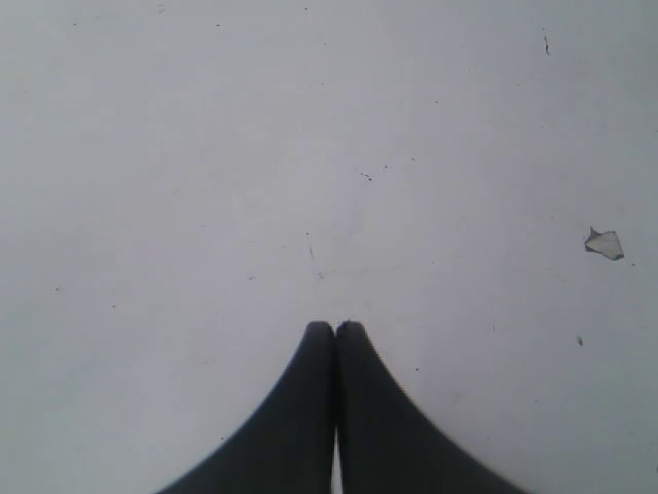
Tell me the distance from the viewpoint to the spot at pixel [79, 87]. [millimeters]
approximately 336 mm

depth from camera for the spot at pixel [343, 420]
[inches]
approximately 3 in

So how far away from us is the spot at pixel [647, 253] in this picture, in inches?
approximately 11 in

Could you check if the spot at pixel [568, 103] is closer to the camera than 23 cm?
nope

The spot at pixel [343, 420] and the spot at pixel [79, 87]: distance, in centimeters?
approximately 33 cm

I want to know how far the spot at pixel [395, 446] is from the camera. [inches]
approximately 3 in

